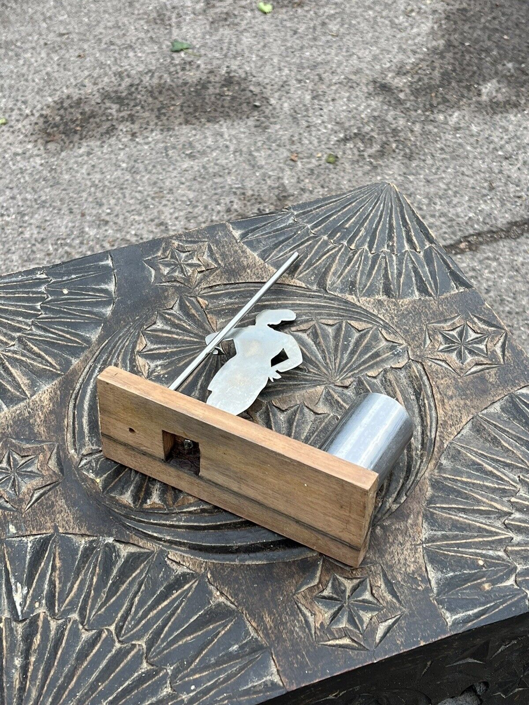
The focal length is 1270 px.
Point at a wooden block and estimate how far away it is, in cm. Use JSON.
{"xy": [239, 465], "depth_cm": 74.8}
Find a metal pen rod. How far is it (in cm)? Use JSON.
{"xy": [231, 324], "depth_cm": 85.5}
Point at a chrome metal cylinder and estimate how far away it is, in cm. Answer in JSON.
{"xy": [372, 433], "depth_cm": 77.5}
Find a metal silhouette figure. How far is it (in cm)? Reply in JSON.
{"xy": [254, 361], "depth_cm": 83.9}
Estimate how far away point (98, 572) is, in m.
0.754
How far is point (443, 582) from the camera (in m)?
0.752
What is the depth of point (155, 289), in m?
0.914
